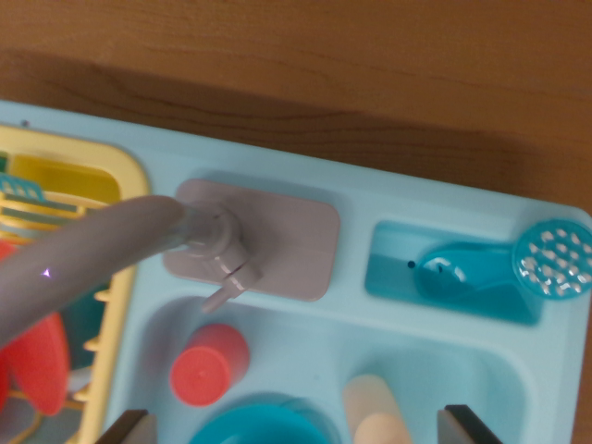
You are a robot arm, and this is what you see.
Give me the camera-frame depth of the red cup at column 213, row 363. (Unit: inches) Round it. Approximately 12 in.
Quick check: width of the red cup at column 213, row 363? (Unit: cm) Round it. roughly 3 cm
